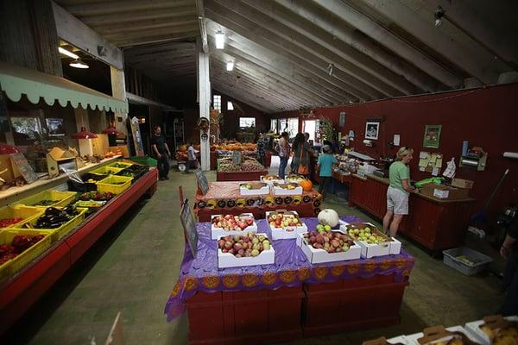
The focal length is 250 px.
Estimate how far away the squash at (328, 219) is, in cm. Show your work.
Endpoints: (317, 218), (339, 218)
True span ~ 28.6 cm
Span in pixels = 339 - 317 = 22 px
Depth = focal length * true span / span in pixels = 250 * 28.6 / 22 = 325.0 cm
